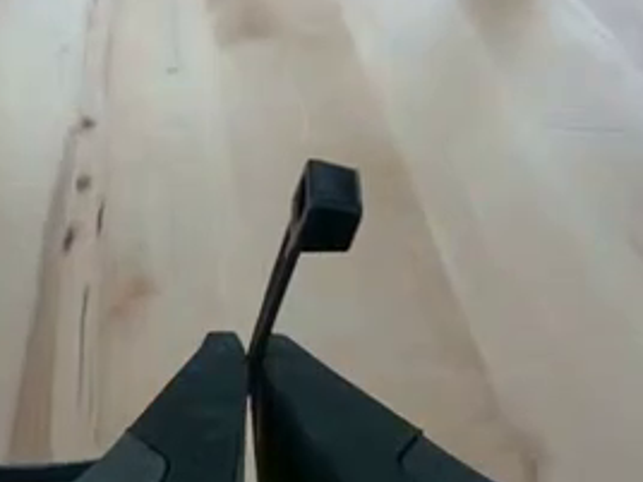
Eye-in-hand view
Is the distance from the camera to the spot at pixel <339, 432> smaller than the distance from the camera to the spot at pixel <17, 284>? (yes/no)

yes

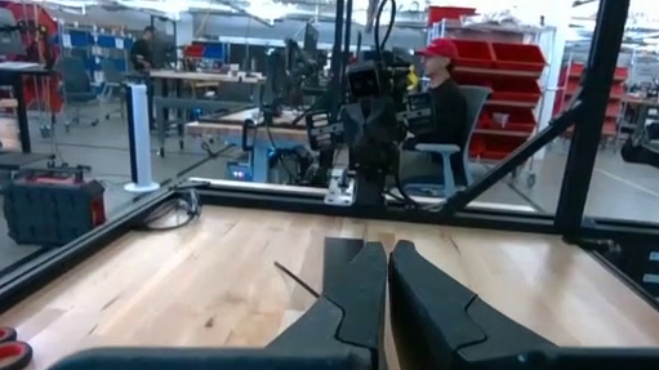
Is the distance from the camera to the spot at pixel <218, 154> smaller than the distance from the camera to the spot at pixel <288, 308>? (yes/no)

no

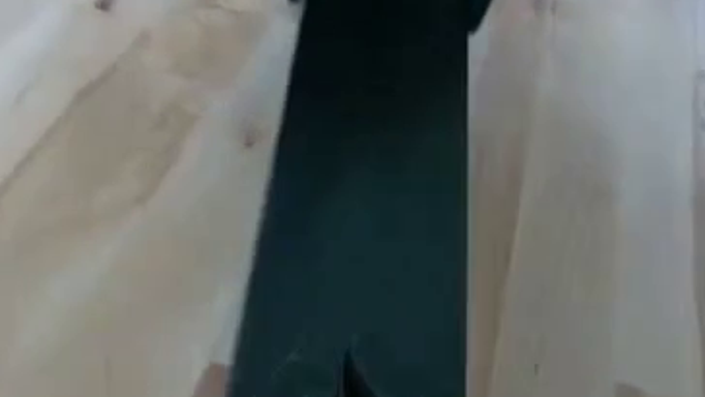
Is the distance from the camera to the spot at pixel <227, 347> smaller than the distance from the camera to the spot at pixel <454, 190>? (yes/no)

no

